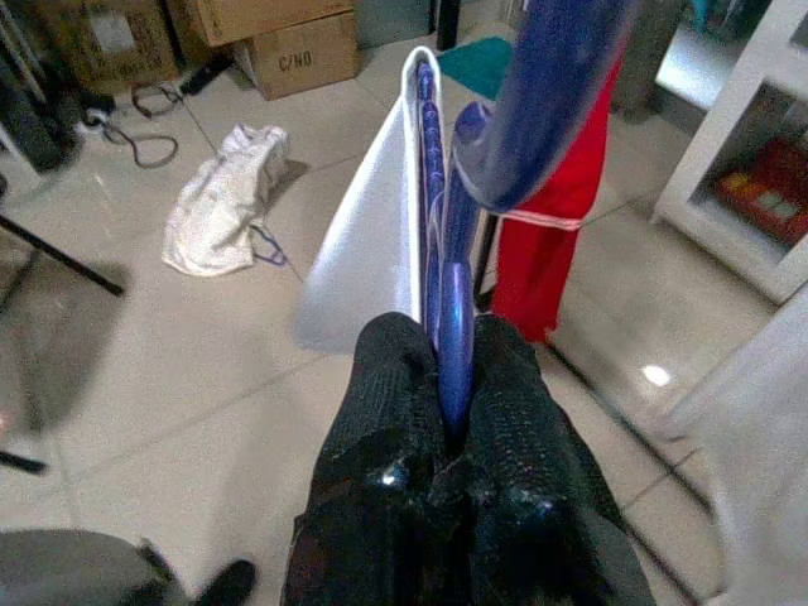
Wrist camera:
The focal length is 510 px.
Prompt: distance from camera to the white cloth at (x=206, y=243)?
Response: Estimated at 119.6 centimetres.

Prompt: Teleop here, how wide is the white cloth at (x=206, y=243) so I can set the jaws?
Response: The white cloth at (x=206, y=243): about 22.0 centimetres.

